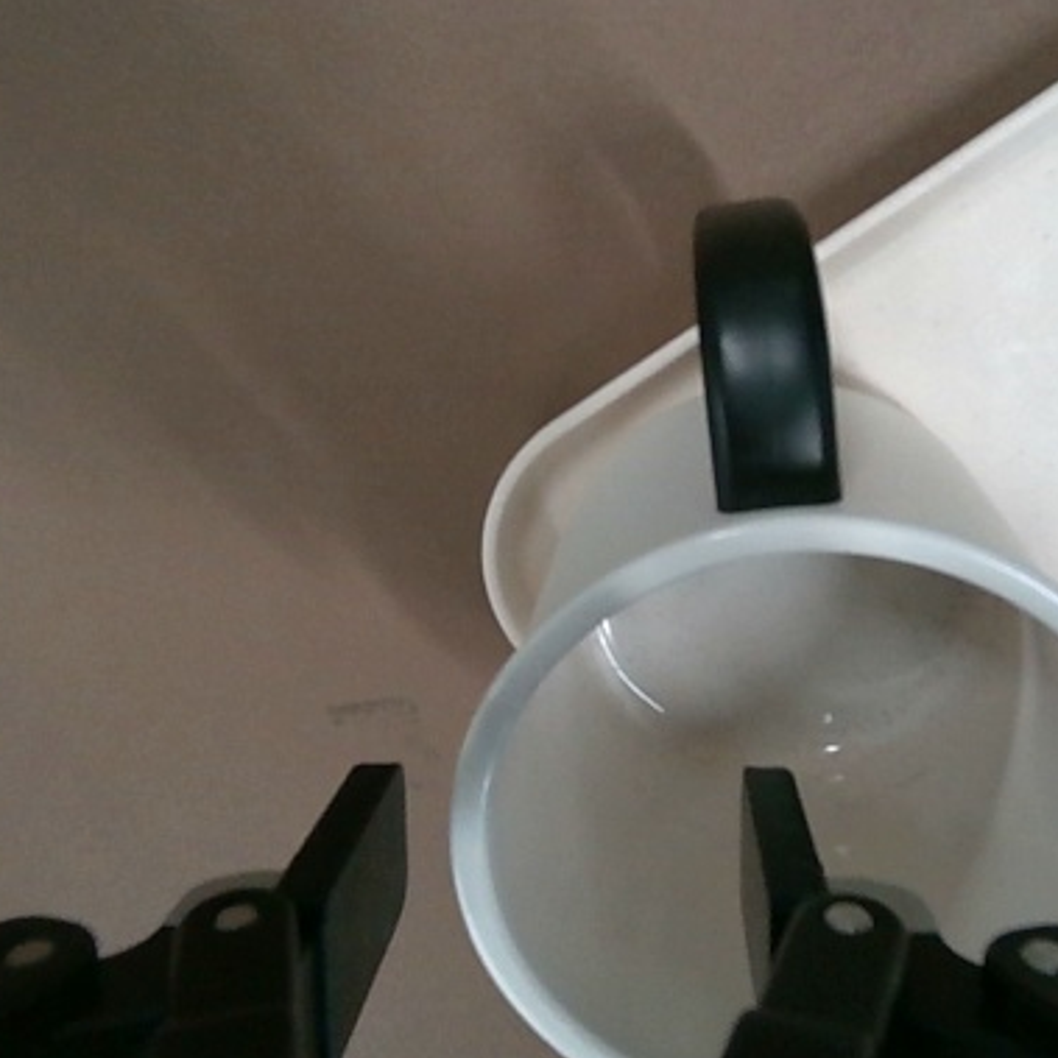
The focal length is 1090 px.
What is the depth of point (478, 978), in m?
0.260
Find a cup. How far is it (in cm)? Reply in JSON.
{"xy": [785, 582], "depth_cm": 21.8}
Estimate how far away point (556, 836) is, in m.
0.171
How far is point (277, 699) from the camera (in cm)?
23.9
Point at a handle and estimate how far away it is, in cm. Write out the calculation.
Position in the image: (760, 316)
Edge pixels: (701, 360), (826, 348)
Span in pixels = sqrt((826 - 701)^2 + (360 - 348)^2) = 126 px
Physical span: about 1.5 cm
Distance = focal length * physical span / span in pixels = 1090 * 1.5 / 126 = 13.0 cm
